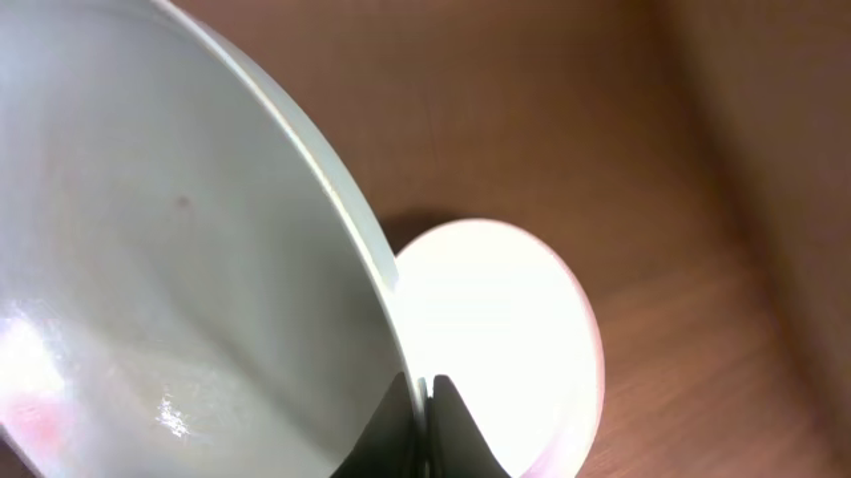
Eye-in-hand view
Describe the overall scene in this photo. A large, shiny, pale grey-white dish-like object fills the left side, close to the camera and near the dark tips of a gripper. A smaller, bright white round object is partly hidden behind it. Both are seen against a blurry brown, wood-like surface.
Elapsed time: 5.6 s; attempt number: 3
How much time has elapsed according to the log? The elapsed time is 5.6 seconds.
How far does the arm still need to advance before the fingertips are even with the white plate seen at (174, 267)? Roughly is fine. 3 cm
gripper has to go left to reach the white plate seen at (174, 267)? yep
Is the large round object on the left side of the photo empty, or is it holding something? The visible part of it looks empty, with only glare and a small dark spot on its surface.
